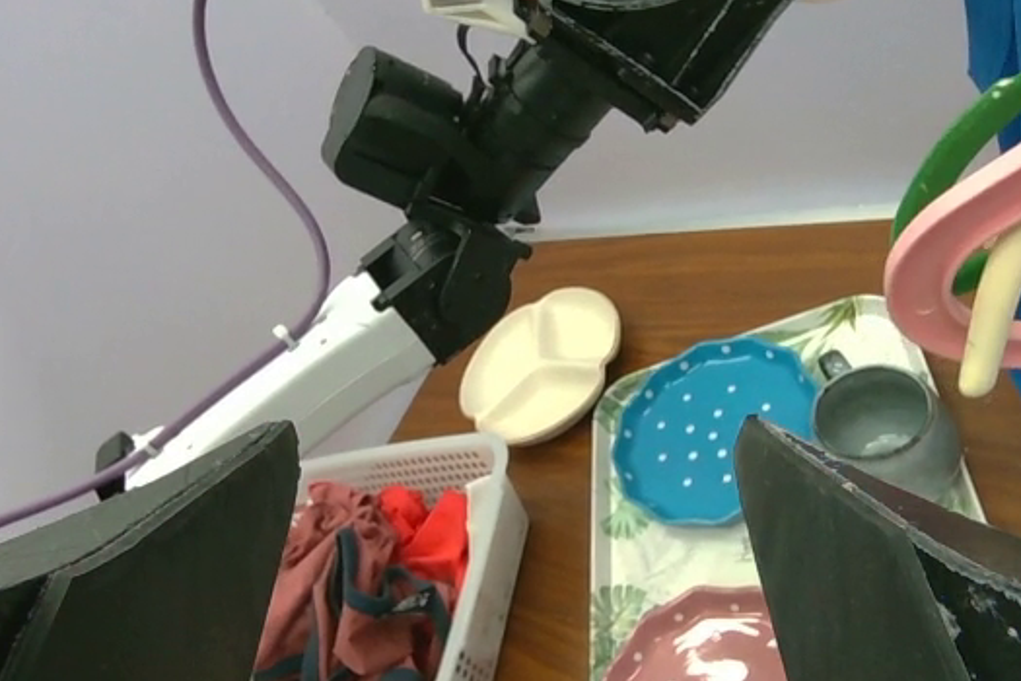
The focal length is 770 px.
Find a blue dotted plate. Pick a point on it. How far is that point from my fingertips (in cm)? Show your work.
Where the fingertips would meet: at (513, 430), depth ≈ 14.9 cm
Blue dotted plate: at (681, 425), depth ≈ 71.6 cm
Ahead = object depth − fingertip depth = 71.6 − 14.9 = 56.7 cm
Right of the fingertips ≈ 15.1 cm
Down from the fingertips ≈ 6.3 cm
Total distance = √(ahead² + right² + down²) = √(56.7² + 15.1² + 6.3²) = 59.0 cm
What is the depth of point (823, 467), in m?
0.110
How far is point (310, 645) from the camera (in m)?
0.657
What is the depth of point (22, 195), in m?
0.723
